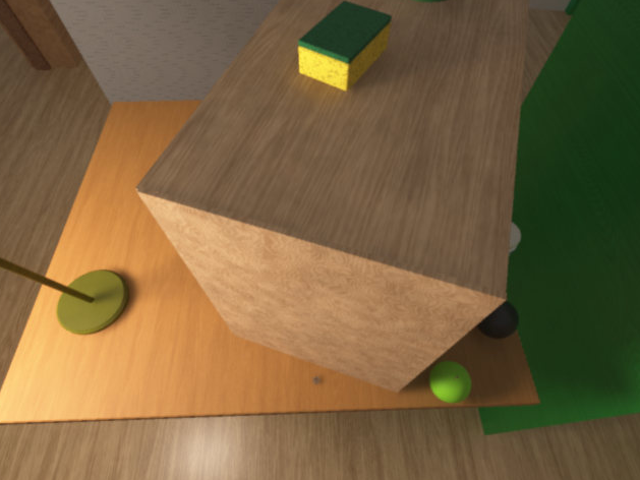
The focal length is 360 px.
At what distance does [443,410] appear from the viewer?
1.443 m

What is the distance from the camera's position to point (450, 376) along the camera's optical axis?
57.9 cm

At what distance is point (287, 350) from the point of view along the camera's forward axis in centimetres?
62.9

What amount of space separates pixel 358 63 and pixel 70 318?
0.665 metres

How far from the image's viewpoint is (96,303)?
0.683 meters

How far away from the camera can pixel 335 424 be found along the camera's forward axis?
1.415 m

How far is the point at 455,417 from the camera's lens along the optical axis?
4.692 ft

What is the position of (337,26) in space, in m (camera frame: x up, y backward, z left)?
(0.221, -0.377, -0.018)

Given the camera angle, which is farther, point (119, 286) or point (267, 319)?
point (119, 286)

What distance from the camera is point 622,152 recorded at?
0.746 metres

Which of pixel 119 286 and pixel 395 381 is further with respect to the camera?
pixel 119 286

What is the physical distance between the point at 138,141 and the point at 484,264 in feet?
3.014

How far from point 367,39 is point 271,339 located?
453 mm

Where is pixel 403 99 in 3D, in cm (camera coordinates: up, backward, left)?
(14.5, -37.5, -8.6)

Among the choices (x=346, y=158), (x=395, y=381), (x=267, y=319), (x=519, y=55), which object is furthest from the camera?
(x=395, y=381)

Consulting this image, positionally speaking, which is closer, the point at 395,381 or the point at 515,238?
the point at 395,381

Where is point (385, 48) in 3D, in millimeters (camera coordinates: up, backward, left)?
(218, -414, -74)

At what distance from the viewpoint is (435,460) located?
135.6 cm

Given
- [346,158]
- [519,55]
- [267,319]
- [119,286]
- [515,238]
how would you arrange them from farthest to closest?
[119,286], [515,238], [267,319], [519,55], [346,158]

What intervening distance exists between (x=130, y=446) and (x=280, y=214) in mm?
1505

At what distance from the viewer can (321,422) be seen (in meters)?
1.419

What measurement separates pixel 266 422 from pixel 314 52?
1.400m

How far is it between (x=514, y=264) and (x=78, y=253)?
119.0cm
